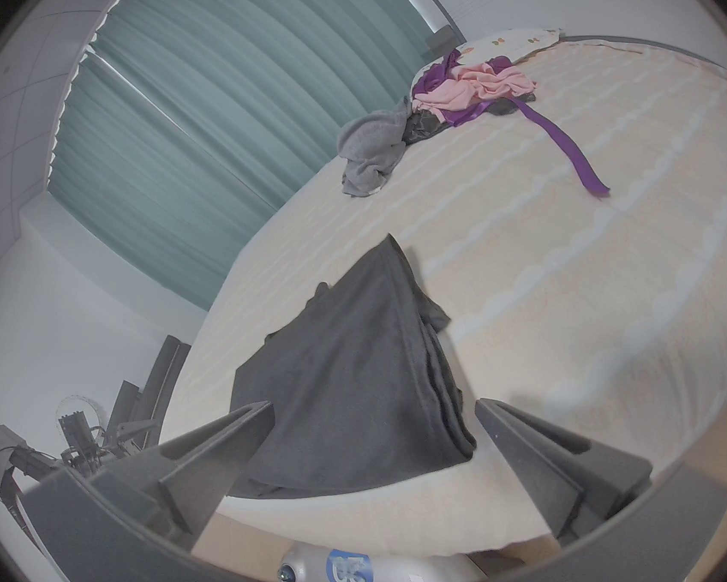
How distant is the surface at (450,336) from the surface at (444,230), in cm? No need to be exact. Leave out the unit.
12
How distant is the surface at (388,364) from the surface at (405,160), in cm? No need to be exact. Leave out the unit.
41
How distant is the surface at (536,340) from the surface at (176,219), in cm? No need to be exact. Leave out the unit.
239
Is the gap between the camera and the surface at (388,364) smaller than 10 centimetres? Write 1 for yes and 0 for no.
0
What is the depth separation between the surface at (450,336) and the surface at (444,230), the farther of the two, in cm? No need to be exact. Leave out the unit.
7
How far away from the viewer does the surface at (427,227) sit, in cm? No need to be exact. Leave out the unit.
24
